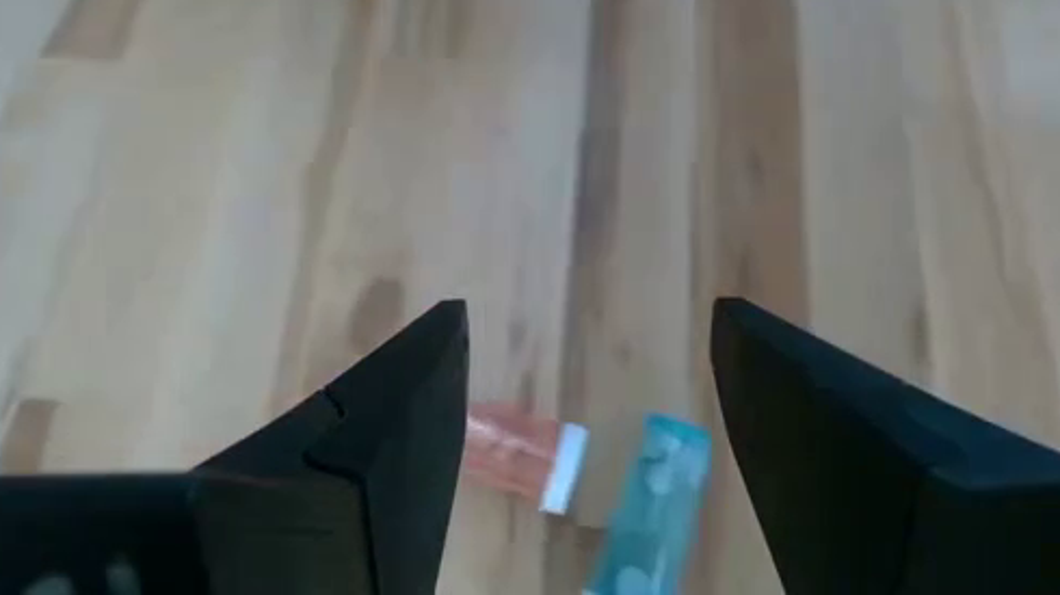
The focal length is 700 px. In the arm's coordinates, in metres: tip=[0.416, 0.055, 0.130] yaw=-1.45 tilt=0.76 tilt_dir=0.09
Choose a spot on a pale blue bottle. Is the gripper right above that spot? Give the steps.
Pale blue bottle: at (650, 498)
Going straight down, the gripper lands at: (555, 419)
Gap right in the picture ~ 0.028 m
Gap up in the picture ~ -0.024 m
Picture right, in the arm's axes = (cos(yaw), sin(yaw)) = (cos(-1.45), sin(-1.45)) = (0.121, -0.993)
Picture up, in the arm's axes = (-sin(yaw), cos(yaw)) = (0.993, 0.121)
Move = gap right * picture right + gap up * picture up = 0.028 * (0.121, -0.993) + (-0.024) * (0.993, 0.121) = (-0.020, -0.031) m
Goal = tip + move = (0.416, 0.055) + (-0.020, -0.031) = (0.396, 0.024) m
Length of the move = sqrt((-0.020)**2 + (-0.031)**2) = 0.037 m
Lined up (within 0.02 m)? 0.037 >= 0.02, so no
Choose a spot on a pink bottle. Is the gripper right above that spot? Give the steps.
Pink bottle: at (518, 457)
Going straight down, the gripper lands at: (555, 419)
Gap right in the picture ~ -0.012 m
Gap up in the picture ~ -0.012 m
Picture right, in the arm's axes = (cos(yaw), sin(yaw)) = (cos(-1.45), sin(-1.45)) = (0.121, -0.993)
Picture up, in the arm's axes = (-sin(yaw), cos(yaw)) = (0.993, 0.121)
Move = gap right * picture right + gap up * picture up = -0.012 * (0.121, -0.993) + (-0.012) * (0.993, 0.121) = (-0.013, 0.010) m
Goal = tip + move = (0.416, 0.055) + (-0.013, 0.010) = (0.403, 0.065) m
Length of the move = sqrt((-0.013)**2 + 0.010**2) = 0.016 m
Lined up (within 0.02 m)? 0.016 < 0.02, so yes
